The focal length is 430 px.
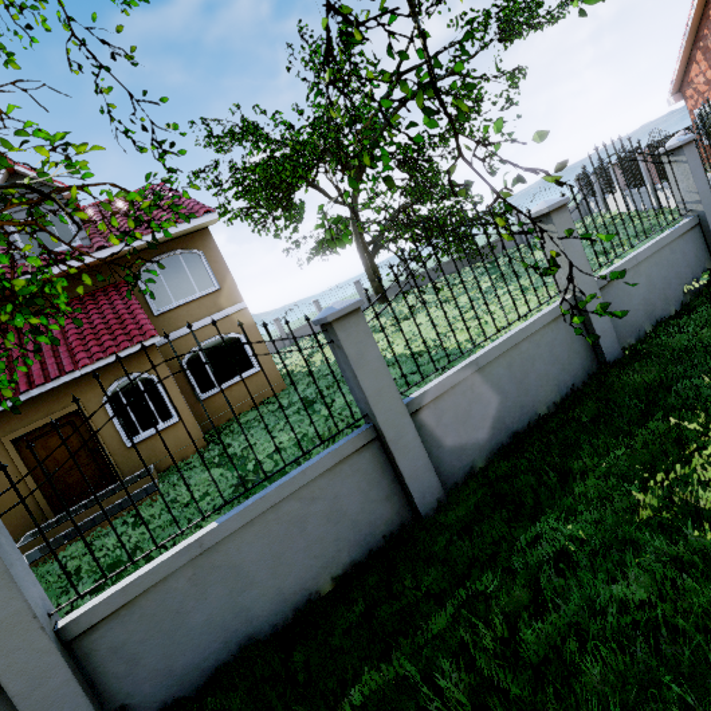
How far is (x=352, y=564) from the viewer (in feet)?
15.1

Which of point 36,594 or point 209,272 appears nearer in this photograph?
point 36,594

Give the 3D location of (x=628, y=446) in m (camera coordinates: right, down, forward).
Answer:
(2.68, 0.88, 4.36)

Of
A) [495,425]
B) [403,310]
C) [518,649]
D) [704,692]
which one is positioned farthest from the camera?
[403,310]

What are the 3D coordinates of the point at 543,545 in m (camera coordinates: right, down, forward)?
(1.51, 1.52, 3.56)

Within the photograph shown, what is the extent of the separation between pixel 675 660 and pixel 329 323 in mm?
3535

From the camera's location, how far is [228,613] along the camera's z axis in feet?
13.3

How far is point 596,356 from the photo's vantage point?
647cm

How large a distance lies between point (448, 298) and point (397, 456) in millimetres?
14741

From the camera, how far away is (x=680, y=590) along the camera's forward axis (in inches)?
113

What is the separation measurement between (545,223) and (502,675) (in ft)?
17.8

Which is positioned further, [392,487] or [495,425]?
[495,425]

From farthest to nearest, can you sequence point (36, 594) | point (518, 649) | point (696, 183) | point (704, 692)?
point (696, 183)
point (36, 594)
point (518, 649)
point (704, 692)

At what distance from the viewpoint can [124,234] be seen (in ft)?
15.0

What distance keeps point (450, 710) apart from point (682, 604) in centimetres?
160

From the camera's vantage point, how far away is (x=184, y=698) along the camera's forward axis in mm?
3844

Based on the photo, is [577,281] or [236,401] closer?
[577,281]

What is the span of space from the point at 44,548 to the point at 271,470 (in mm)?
5196

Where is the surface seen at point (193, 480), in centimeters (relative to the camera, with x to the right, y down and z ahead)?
(-341, 262, 896)

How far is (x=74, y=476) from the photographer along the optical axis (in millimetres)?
10331

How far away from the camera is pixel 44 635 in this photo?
331 cm

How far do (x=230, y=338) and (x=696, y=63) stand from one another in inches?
757

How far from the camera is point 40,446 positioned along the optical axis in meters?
10.1
